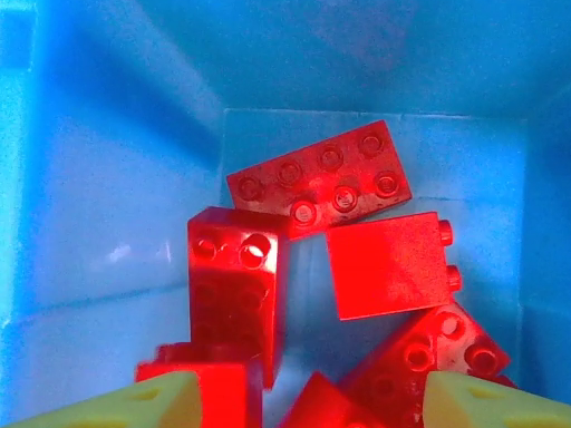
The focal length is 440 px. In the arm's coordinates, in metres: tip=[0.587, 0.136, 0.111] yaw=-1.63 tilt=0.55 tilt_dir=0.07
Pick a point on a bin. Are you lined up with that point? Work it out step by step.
Bin: pixel (145, 78)
Going straight down, the gripper lands at: (328, 334)
Gap right in the picture ≈ -0.046 m
Gap up in the picture ≈ 0.078 m
Picture right, in the arm's axes = (cos(yaw), sin(yaw)) = (cos(-1.63), sin(-1.63)) = (-0.059, -0.998)
Picture up, in the arm's axes = (-sin(yaw), cos(yaw)) = (0.998, -0.059)
Move = gap right × picture right + gap up × picture up = -0.046 × (-0.059, -0.998) + 0.078 × (0.998, -0.059) = (0.081, 0.041) m
Target = tip + move = (0.587, 0.136) + (0.081, 0.041) = (0.668, 0.177) m
Distance to move = √(0.081² + 0.041²) = 0.091 m
Lined up (within 0.02 m)? 0.091 ≥ 0.02, so no
